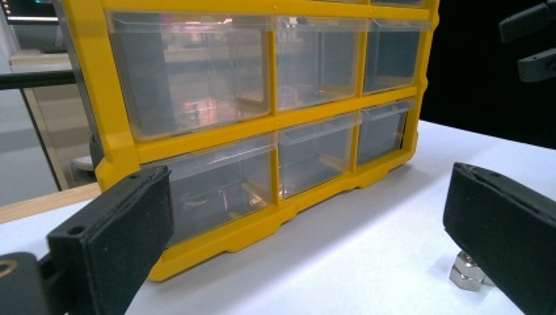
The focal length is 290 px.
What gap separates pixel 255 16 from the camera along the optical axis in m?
0.215

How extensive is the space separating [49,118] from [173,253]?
3.816 ft

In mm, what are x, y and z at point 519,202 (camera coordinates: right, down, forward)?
(56, 10, 65)

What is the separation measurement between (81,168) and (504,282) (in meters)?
1.405

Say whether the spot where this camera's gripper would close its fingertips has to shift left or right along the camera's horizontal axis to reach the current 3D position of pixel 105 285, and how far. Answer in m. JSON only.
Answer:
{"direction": "left", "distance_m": 0.046}

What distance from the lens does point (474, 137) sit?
541mm

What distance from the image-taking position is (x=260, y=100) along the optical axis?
0.815ft

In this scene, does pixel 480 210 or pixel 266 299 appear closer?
pixel 480 210

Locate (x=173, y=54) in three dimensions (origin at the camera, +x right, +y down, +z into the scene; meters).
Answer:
(-0.071, -0.070, 0.192)

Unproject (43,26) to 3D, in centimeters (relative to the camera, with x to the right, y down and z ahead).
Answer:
(-119.0, -66.2, 143.3)

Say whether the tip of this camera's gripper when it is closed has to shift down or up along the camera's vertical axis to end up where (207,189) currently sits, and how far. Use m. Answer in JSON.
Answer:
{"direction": "down", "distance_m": 0.020}

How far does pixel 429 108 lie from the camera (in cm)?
99.8

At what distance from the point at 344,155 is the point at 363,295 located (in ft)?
0.563

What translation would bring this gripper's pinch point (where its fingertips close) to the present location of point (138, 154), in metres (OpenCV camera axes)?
(-0.104, -0.010, 0.077)

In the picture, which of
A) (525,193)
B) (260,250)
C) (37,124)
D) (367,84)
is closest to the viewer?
(525,193)

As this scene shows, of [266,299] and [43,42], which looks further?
[43,42]

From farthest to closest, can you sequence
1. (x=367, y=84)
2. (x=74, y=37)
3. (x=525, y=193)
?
(x=367, y=84) → (x=74, y=37) → (x=525, y=193)

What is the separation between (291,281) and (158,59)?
0.647 feet

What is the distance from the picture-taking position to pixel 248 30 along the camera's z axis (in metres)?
0.220

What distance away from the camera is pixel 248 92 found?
0.239 metres

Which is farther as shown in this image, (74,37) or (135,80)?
(135,80)

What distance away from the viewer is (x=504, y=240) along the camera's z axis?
0.069 meters

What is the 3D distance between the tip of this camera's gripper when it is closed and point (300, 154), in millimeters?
193

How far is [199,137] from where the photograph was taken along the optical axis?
0.217 metres

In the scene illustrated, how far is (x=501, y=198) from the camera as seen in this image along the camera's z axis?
69 millimetres

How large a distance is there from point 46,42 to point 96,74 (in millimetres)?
1782

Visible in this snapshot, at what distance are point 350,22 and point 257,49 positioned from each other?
10.8 cm
